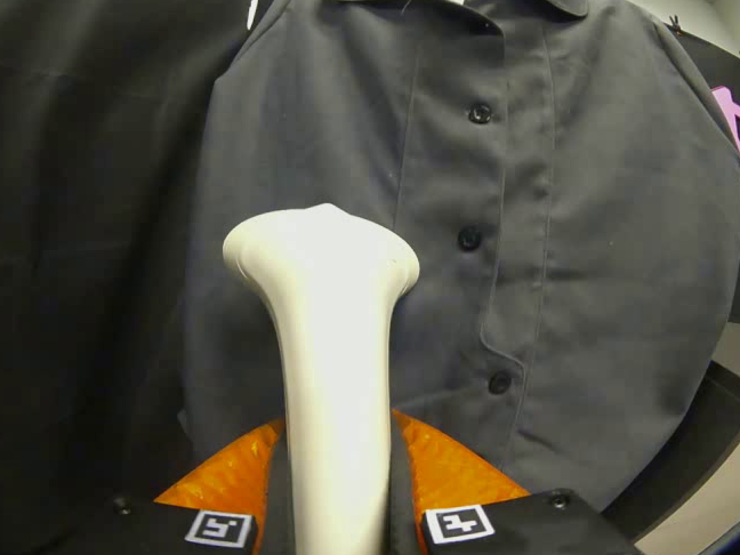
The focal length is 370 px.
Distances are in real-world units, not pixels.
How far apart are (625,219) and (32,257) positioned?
2.575 feet

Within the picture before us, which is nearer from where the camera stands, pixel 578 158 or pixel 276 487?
pixel 276 487

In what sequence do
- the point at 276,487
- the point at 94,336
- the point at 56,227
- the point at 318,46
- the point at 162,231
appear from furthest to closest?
the point at 162,231 → the point at 94,336 → the point at 56,227 → the point at 318,46 → the point at 276,487

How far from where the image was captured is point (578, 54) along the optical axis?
21.8cm

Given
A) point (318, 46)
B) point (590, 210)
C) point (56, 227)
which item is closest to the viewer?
point (590, 210)

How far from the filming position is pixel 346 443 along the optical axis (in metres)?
0.107

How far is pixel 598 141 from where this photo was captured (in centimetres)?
22.3

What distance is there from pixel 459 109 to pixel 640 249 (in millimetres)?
176

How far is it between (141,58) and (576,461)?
1.072 meters

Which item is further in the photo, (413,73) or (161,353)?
(161,353)

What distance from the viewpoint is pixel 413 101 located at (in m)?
0.248

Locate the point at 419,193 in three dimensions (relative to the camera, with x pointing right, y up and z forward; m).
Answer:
(0.035, 0.066, 0.250)

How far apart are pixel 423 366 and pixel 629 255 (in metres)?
0.175

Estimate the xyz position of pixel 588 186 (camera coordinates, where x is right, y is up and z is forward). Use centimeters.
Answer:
(15.7, 7.2, 22.7)

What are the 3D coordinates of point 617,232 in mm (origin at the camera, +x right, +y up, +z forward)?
(176, 34, 223)

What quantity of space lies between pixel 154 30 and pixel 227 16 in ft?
1.427

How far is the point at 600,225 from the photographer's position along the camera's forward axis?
22.6cm

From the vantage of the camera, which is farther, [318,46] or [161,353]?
[161,353]

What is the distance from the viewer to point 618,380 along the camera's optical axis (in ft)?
0.706

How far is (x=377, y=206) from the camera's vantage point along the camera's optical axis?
254mm

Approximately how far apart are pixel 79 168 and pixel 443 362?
2.365 feet

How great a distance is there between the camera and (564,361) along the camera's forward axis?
22.9 centimetres

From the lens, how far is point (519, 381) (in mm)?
236
